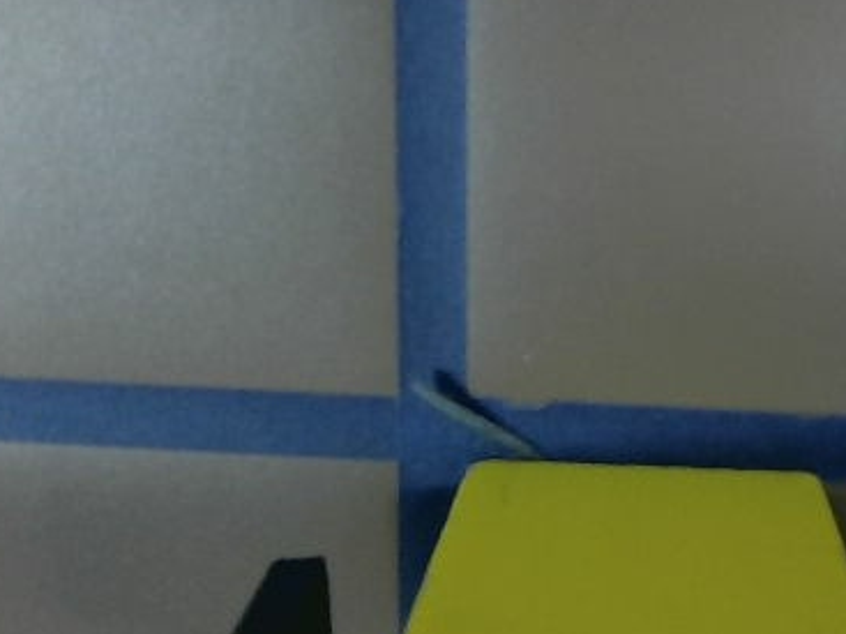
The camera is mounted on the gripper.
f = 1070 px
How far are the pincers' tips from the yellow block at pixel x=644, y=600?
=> 3.2 centimeters
